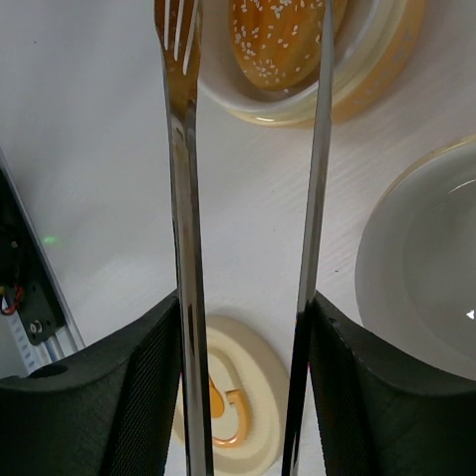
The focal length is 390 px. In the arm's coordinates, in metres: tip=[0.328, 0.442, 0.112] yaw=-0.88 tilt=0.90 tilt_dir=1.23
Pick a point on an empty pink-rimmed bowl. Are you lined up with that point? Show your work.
Empty pink-rimmed bowl: pixel (474, 266)
Spot straight below the gripper: (331, 257)
Offset right in the picture ≈ 0.073 m
Offset up in the picture ≈ 0.006 m (as if seen from straight overhead; perspective puts the point's pixel below the landing spot)
Picture right, in the arm's axes = (cos(yaw), sin(yaw)) = (cos(-0.88), sin(-0.88)) = (0.637, -0.771)
Picture up, in the arm's axes = (-sin(yaw), cos(yaw)) = (0.771, 0.637)
Move = offset right * picture right + offset up * picture up = 0.073 * (0.637, -0.771) + 0.006 * (0.771, 0.637) = (0.051, -0.052) m
New position = tip + move = (0.328, 0.442) + (0.051, -0.052) = (0.379, 0.390) m
Length of the move = sqrt(0.051^2 + (-0.052)^2) = 0.073 m
Lined up (within 0.02 m)? 0.073 >= 0.02, so no
